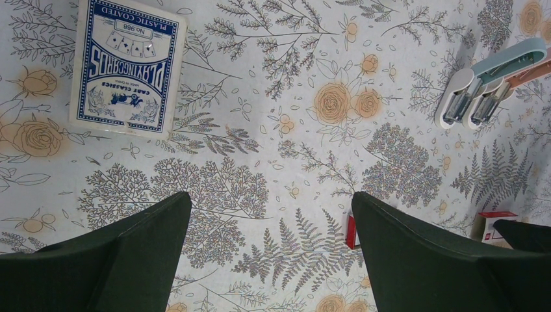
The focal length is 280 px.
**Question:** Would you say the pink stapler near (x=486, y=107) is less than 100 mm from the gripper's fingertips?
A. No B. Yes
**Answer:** A. No

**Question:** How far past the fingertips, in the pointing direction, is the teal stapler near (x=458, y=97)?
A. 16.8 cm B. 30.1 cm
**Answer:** A. 16.8 cm

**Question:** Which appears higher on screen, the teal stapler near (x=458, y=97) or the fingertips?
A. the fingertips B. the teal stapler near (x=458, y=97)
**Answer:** B. the teal stapler near (x=458, y=97)

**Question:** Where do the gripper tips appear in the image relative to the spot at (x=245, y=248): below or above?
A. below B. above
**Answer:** B. above

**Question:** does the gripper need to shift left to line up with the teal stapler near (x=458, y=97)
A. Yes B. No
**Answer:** B. No

